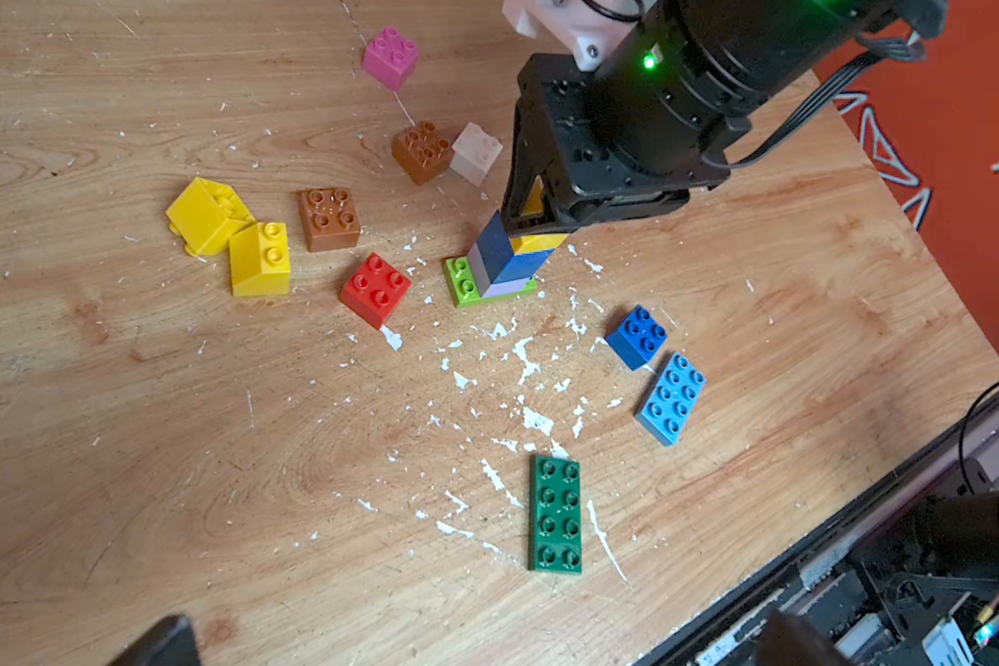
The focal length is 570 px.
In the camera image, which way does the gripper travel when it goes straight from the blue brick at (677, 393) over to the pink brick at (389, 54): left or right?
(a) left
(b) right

a

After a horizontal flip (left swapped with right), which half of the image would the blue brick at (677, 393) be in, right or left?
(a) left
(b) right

a

